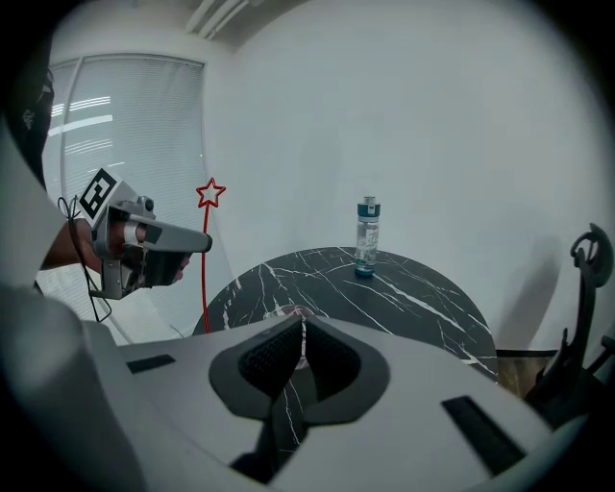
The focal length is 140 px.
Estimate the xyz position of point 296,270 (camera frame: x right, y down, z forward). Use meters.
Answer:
(-0.042, 0.104, 0.559)

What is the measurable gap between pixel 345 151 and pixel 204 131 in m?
1.14

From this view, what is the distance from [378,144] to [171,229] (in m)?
0.81

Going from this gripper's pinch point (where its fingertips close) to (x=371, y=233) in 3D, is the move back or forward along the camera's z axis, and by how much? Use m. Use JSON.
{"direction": "forward", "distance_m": 0.317}

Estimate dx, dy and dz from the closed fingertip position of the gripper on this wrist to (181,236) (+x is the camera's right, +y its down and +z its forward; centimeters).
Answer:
(-14.0, -6.1, 3.2)

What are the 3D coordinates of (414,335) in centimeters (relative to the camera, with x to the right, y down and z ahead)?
(23.5, 20.1, 24.3)

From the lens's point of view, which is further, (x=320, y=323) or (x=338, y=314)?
(x=338, y=314)

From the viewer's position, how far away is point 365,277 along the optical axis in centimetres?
47.7

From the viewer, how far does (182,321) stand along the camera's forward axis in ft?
2.89

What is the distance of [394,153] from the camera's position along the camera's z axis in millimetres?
557

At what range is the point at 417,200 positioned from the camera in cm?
57.9

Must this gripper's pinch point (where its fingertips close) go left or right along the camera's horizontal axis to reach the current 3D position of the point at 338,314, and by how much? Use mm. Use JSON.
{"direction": "right", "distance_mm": 86}

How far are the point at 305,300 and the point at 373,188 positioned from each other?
608 millimetres

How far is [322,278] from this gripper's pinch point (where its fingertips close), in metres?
0.40

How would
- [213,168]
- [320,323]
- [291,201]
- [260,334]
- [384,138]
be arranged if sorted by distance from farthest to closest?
[213,168]
[291,201]
[384,138]
[320,323]
[260,334]

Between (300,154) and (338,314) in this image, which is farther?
(300,154)

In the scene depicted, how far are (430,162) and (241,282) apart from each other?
95.0cm

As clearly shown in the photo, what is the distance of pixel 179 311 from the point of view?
0.87 metres

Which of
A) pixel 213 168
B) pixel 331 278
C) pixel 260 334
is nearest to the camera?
pixel 260 334

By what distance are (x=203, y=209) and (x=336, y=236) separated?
106.6 centimetres

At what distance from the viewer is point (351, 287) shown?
0.43 m

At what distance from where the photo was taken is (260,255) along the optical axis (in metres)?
1.11

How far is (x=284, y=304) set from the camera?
0.39m

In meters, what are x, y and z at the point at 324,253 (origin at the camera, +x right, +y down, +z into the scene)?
(0.081, 0.044, 0.684)

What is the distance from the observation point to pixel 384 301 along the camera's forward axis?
0.36 m

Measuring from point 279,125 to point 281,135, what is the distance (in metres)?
0.07

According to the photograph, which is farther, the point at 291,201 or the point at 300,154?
the point at 291,201
